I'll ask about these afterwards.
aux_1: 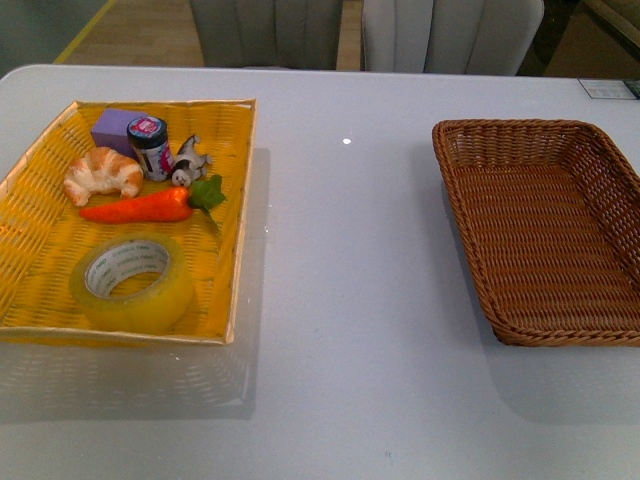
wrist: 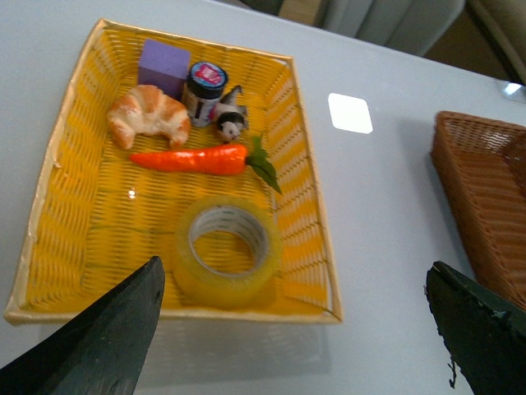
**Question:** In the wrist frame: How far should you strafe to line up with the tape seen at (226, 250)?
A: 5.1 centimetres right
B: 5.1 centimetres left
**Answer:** B

